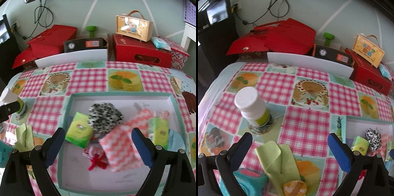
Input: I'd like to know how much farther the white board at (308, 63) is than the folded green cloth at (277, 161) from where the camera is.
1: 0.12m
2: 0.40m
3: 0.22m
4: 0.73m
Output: 3
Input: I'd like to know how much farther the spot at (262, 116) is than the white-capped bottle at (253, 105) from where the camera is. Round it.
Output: 0.04m
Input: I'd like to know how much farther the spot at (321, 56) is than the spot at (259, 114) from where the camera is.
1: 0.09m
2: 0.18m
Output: 2
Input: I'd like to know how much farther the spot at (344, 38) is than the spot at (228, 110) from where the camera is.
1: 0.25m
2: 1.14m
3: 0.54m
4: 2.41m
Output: 1
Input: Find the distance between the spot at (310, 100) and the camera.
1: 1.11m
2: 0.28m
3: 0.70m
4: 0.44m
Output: 2
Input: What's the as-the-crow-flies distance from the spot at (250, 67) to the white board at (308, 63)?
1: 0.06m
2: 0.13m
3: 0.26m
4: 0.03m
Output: 3
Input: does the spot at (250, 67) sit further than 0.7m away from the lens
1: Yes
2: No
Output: 2
